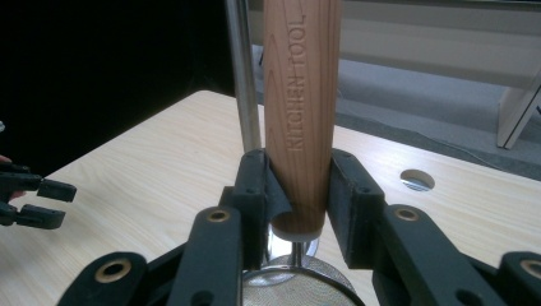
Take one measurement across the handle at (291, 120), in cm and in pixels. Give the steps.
Real size ≈ 2.3 cm
Endpoints: (266, 120), (333, 121)
Size in the image = √((333 - 266)² + (121 - 120)²) = 67 px
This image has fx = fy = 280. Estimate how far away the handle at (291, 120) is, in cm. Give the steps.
Distance from the camera = focal length × real size / size in the image = 280 × 2.3 / 67 = 9.6 cm
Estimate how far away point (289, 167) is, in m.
0.10
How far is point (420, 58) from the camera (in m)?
1.51
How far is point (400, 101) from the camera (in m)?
2.02
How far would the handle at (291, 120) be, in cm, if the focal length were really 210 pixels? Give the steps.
Distance from the camera = focal length × real size / size in the image = 210 × 2.3 / 67 = 7.2 cm
